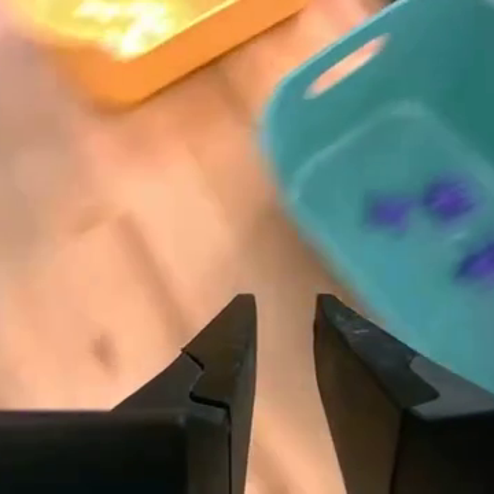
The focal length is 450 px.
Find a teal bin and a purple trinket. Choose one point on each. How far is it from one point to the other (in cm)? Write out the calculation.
Teal bin: at (478, 103), depth: about 25.3 cm
Purple trinket: at (448, 194), depth: about 26.4 cm
Gap across the image: about 5.2 cm
Depth gap = 26.4 - 25.3 = 1.1 cm
Distance = sqrt(gap across the image^2 + depth gap^2) = sqrt(5.2^2 + 1.1^2) = 5.3 cm
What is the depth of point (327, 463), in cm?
22.4
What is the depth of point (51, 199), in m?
0.267
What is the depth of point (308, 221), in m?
0.212
